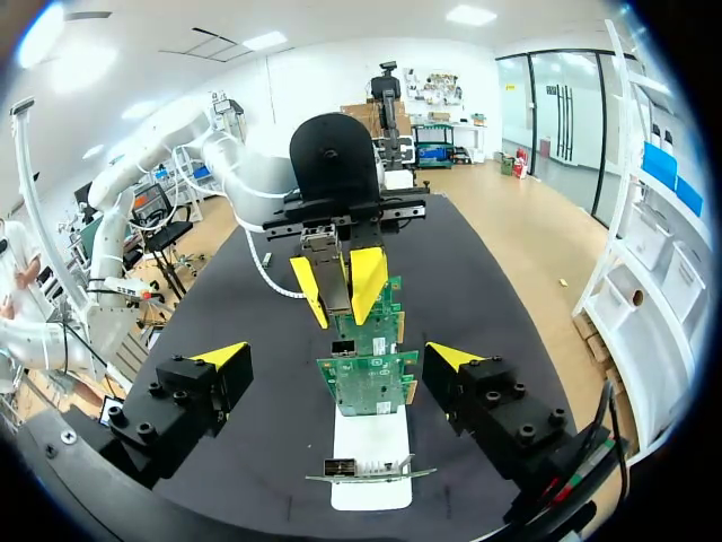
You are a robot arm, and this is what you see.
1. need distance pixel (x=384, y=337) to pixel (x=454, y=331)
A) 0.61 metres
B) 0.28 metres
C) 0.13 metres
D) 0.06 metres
C)
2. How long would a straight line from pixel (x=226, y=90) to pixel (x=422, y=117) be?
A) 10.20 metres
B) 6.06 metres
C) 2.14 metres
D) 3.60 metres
D)
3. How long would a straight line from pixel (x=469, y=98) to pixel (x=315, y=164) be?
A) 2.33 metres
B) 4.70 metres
B)
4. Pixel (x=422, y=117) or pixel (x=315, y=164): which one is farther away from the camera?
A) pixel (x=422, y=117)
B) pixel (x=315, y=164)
A)
